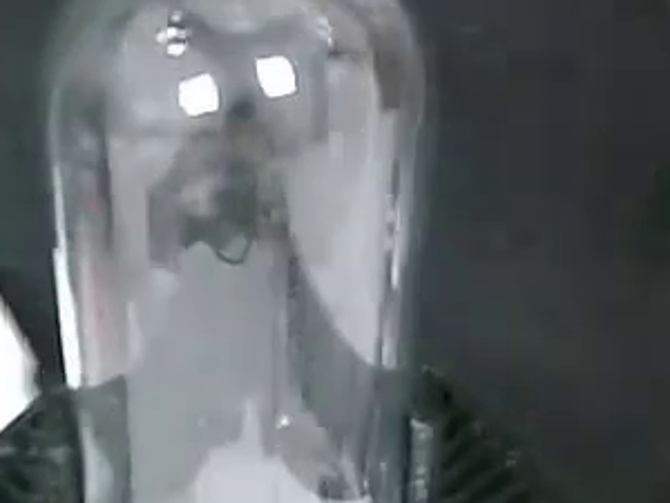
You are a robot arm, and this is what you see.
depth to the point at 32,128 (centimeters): 14.4
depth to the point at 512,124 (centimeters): 15.1
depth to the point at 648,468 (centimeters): 17.7
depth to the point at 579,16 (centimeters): 14.6
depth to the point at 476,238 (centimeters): 15.7
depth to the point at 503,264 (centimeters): 16.0
